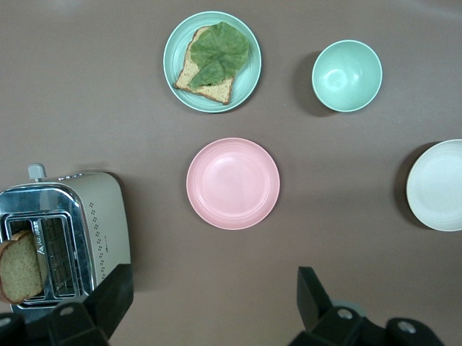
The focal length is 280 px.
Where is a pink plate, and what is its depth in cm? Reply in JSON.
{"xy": [233, 176], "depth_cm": 61.8}
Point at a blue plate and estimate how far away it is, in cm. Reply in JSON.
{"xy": [246, 81], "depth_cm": 58.4}
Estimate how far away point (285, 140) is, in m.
0.607
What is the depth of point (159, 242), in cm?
64.0
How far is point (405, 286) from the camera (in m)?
0.640
